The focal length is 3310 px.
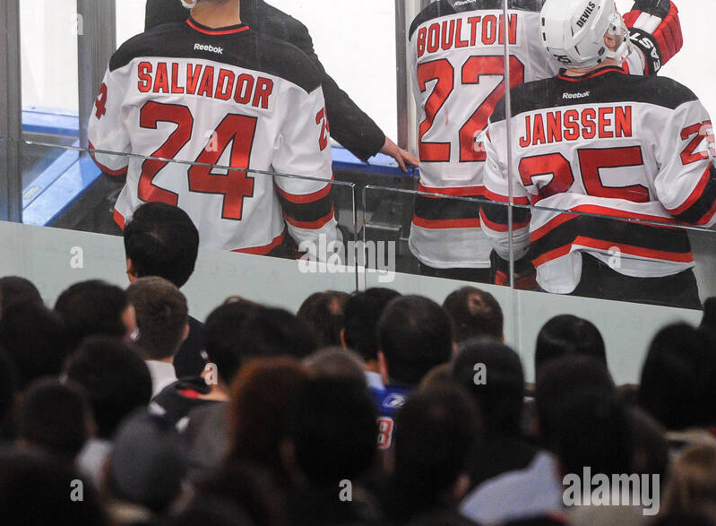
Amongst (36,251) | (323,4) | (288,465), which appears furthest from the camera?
(323,4)

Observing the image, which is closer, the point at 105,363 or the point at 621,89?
the point at 105,363

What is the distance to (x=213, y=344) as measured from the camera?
6.75m

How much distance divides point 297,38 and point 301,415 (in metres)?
6.26

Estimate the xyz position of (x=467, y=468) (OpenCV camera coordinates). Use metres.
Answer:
(0.18, 0.33, 5.37)

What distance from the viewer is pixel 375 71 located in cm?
1151

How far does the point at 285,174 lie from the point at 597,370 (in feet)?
15.0

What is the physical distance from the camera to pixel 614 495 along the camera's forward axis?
16.6ft

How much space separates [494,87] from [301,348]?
4.08m

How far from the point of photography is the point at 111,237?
31.4 feet

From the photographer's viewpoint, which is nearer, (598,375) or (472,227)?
(598,375)

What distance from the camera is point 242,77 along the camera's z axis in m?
10.5

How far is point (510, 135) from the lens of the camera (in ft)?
34.1

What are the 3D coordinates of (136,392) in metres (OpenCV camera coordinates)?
(-0.38, 0.22, 5.73)

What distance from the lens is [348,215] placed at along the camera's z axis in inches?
384

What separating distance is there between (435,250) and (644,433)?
4664 mm

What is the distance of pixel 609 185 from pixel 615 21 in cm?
50

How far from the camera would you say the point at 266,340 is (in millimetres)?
6584

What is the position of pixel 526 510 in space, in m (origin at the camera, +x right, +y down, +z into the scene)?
(0.25, 0.37, 4.99)

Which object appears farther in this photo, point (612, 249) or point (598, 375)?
point (612, 249)

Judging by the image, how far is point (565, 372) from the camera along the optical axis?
577 cm

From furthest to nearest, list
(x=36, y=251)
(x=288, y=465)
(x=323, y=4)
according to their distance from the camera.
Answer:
(x=323, y=4)
(x=36, y=251)
(x=288, y=465)

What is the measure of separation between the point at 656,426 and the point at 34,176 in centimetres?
483
